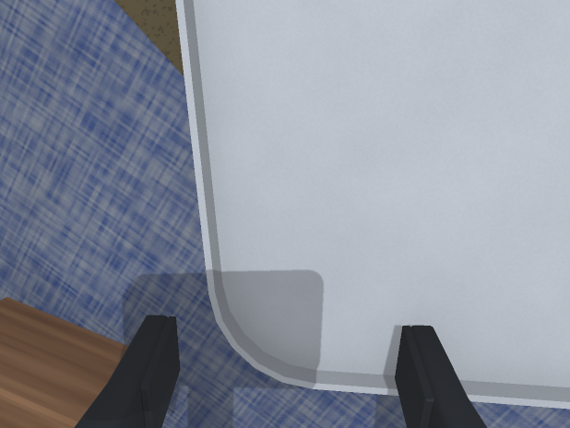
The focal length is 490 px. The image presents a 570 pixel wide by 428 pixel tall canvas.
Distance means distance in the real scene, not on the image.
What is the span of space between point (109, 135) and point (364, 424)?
0.462 ft

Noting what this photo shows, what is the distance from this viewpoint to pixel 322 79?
0.15 m

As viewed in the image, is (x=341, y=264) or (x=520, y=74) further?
(x=341, y=264)

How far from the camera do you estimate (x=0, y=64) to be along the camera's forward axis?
17.5 cm

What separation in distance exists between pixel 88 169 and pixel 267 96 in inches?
2.91

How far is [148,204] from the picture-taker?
0.18 meters

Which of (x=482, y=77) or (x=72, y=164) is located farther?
(x=72, y=164)

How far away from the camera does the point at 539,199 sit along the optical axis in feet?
0.47

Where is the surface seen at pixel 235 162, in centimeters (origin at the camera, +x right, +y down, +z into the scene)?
(-1.6, -1.7, 16.2)

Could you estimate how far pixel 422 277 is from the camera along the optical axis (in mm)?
159

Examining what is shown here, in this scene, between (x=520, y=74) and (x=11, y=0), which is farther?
(x=11, y=0)

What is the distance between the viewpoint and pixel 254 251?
0.554 ft

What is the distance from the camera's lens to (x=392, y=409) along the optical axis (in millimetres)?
178

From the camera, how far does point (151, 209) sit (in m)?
0.18

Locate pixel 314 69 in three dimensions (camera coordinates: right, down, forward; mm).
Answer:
(9, -44, 149)

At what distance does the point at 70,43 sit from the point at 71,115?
0.02m

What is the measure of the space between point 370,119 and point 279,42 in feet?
0.12
